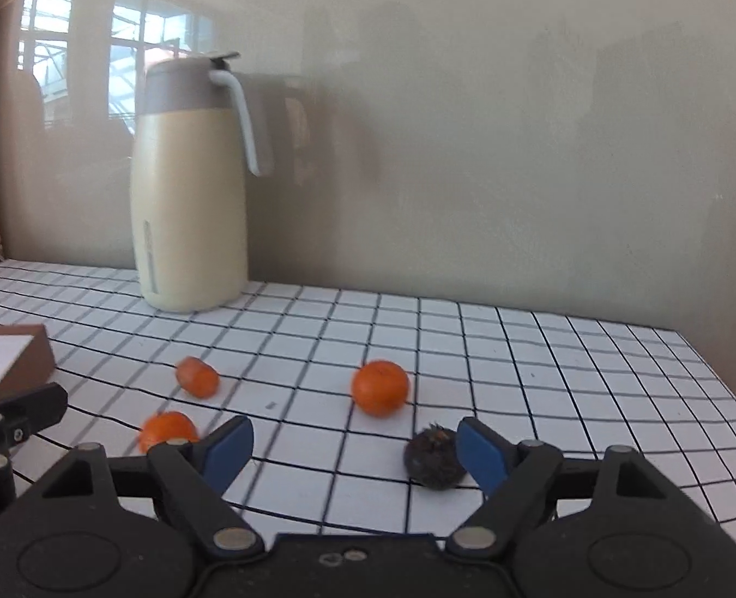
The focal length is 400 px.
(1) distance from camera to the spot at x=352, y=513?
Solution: 215 millimeters from the camera.
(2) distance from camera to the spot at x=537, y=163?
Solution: 448 millimeters from the camera.
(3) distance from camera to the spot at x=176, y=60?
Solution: 326 millimeters from the camera.
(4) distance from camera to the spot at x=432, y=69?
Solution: 423 millimeters from the camera.
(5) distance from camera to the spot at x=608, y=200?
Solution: 449 millimeters from the camera.
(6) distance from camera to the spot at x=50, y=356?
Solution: 295 millimeters from the camera.
